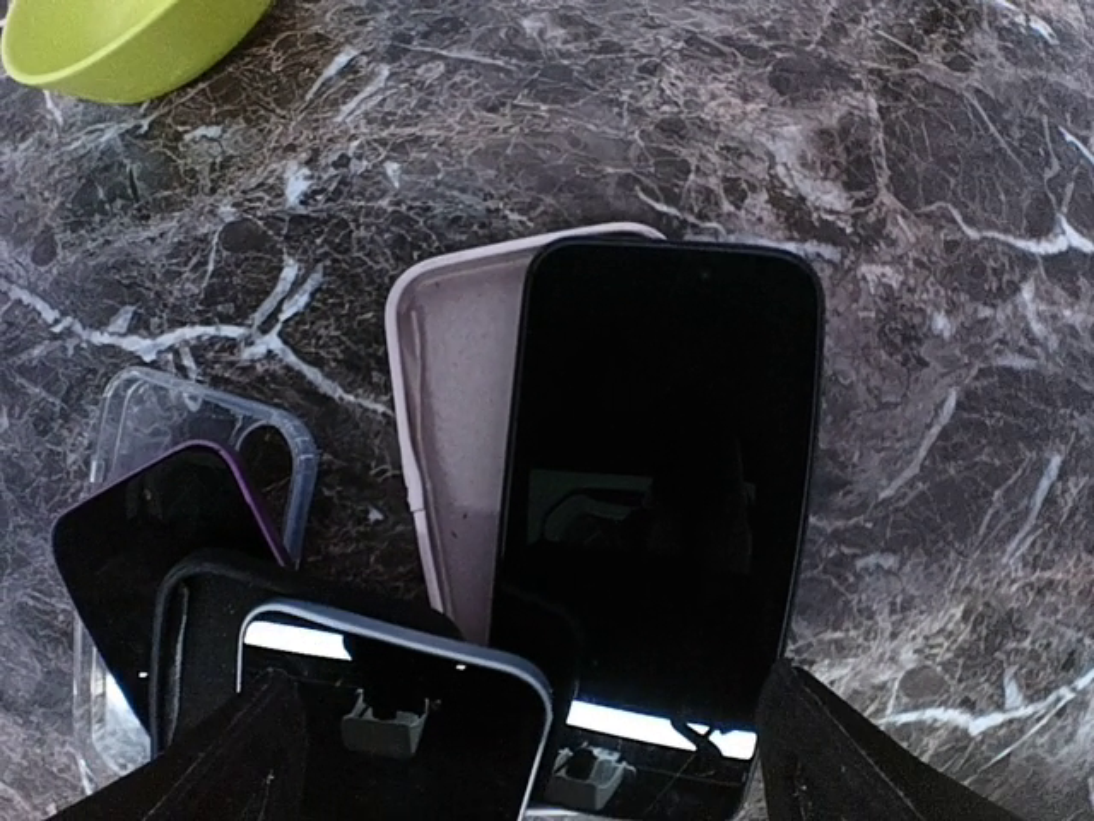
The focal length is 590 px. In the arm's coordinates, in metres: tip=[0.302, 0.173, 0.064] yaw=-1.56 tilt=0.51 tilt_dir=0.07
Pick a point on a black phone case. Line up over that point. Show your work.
Black phone case: at (211, 590)
Spot straight below the gripper: (537, 669)
Offset right in the image ≈ -0.072 m
Offset up in the image ≈ 0.014 m
Image right, in the arm's axes = (cos(yaw), sin(yaw)) = (cos(-1.56), sin(-1.56)) = (0.011, -1.000)
Image up, in the arm's axes = (-sin(yaw), cos(yaw)) = (1.000, 0.011)
Move = offset right × image right + offset up × image up = -0.072 × (0.011, -1.000) + 0.014 × (1.000, 0.011) = (0.013, 0.072) m
New position = tip + move = (0.302, 0.173) + (0.013, 0.072) = (0.315, 0.245) m
Distance to move = √(0.013² + 0.072²) = 0.073 m
Already lined up (within 0.02 m)? 0.073 ≥ 0.02, so no
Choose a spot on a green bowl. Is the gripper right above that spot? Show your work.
Green bowl: at (111, 29)
Spot straight below the gripper: (537, 669)
Offset right in the image ≈ -0.162 m
Offset up in the image ≈ 0.203 m
Image right, in the arm's axes = (cos(yaw), sin(yaw)) = (cos(-1.56), sin(-1.56)) = (0.011, -1.000)
Image up, in the arm's axes = (-sin(yaw), cos(yaw)) = (1.000, 0.011)
Move = offset right × image right + offset up × image up = -0.162 × (0.011, -1.000) + 0.203 × (1.000, 0.011) = (0.201, 0.164) m
New position = tip + move = (0.302, 0.173) + (0.201, 0.164) = (0.503, 0.337) m
Distance to move = √(0.201² + 0.164²) = 0.259 m
Lined up (within 0.02 m)? 0.259 ≥ 0.02, so no
